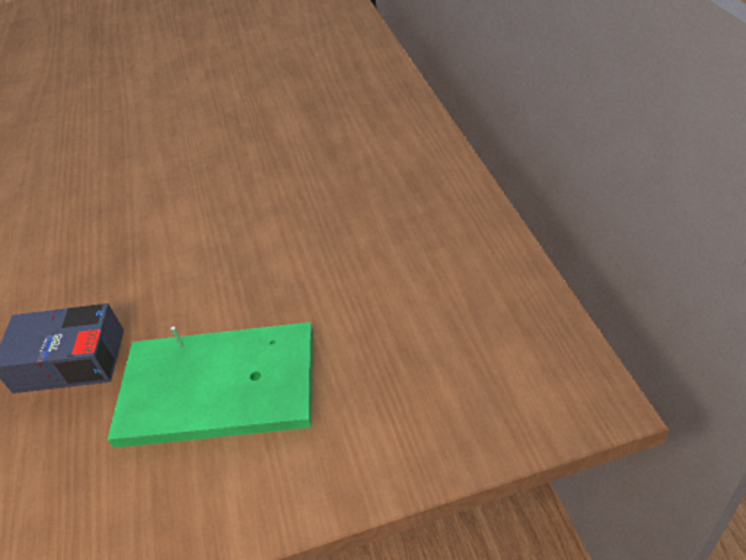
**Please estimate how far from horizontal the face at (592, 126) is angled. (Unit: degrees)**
About 90 degrees.

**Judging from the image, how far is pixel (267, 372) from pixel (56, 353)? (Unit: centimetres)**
About 22.3 centimeters.

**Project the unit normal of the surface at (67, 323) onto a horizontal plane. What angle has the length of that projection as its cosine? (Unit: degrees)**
About 90 degrees.

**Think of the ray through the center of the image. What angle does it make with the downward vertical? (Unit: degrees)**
About 44 degrees.

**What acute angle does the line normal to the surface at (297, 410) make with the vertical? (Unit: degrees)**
About 0 degrees.

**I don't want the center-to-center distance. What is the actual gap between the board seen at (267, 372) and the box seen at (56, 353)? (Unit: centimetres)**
About 2.1 centimeters.

